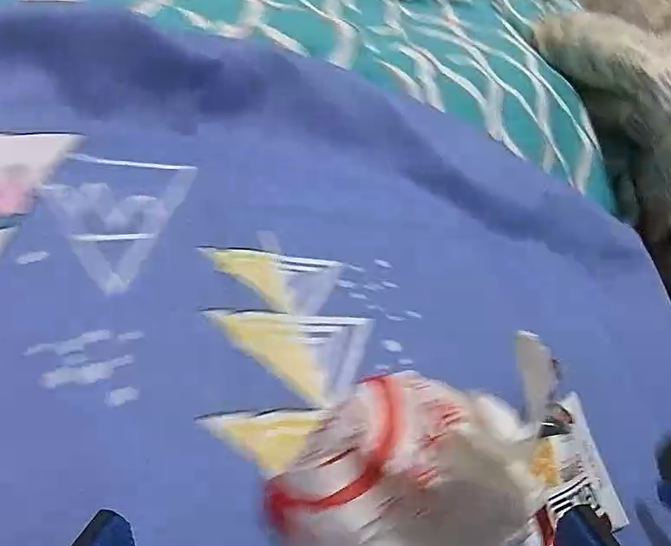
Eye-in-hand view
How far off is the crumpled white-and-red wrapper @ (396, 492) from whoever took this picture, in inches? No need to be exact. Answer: The depth is 5 in.
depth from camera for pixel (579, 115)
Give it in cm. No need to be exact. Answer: 61 cm or so.
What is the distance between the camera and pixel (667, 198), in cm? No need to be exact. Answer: About 53 cm from the camera.
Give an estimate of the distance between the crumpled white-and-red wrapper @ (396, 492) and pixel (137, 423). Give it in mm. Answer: Roughly 89 mm in a straight line.
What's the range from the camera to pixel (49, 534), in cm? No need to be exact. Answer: 13 cm or so.
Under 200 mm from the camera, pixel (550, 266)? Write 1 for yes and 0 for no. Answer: 0
